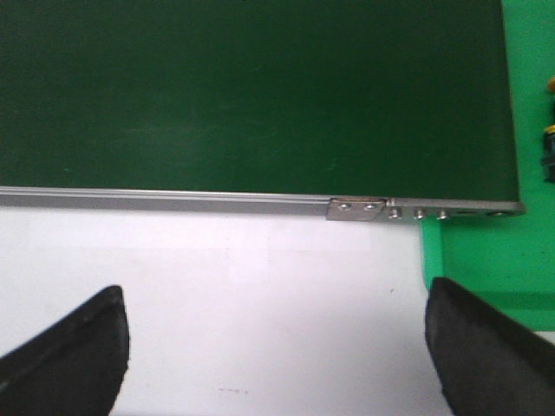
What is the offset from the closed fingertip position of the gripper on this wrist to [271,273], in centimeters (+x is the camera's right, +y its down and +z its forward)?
(-0.5, 2.4, 19.8)

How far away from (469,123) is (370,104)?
0.06 metres

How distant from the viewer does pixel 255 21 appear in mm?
282

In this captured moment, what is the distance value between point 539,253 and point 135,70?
30.7 centimetres

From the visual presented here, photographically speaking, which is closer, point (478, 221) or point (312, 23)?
point (312, 23)

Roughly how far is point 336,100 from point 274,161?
2.17 inches

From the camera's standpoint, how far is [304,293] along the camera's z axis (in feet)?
1.02

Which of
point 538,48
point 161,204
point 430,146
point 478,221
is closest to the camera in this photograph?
point 430,146

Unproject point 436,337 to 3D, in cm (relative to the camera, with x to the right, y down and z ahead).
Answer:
(4.5, 3.9, 11.9)

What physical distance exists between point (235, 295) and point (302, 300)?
4.9 cm

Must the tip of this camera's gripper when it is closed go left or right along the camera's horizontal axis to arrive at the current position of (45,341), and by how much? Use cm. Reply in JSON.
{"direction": "left", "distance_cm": 5.0}

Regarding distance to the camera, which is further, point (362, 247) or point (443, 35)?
point (362, 247)

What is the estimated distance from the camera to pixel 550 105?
0.33 meters

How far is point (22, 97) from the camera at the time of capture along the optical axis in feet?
0.91

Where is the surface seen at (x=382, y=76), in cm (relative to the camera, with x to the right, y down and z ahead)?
(6.8, -7.7, 27.1)

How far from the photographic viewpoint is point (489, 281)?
30.6cm

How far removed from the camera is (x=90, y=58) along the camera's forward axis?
0.920 feet

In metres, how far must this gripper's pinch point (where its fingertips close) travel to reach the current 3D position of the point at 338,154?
0.16

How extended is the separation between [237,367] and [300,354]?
45 mm

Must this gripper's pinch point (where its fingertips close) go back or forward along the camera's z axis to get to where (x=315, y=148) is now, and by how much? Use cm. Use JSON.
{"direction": "forward", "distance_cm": 14.7}

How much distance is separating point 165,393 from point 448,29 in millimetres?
310

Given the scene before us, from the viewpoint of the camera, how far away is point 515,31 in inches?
13.75

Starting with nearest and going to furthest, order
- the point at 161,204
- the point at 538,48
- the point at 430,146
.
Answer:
the point at 430,146 < the point at 161,204 < the point at 538,48

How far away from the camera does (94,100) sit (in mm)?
275

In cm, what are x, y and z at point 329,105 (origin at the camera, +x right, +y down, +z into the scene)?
(3.5, -5.8, 26.9)

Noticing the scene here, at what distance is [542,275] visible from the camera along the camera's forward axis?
0.30 metres
